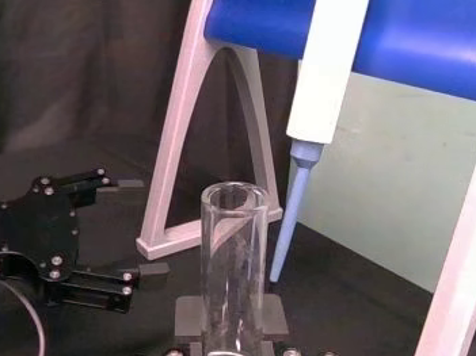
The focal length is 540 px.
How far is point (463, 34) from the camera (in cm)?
27.5
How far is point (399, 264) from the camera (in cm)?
87.4
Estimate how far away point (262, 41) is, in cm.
39.8
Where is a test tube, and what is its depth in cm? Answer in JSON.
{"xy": [240, 236], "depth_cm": 13.4}
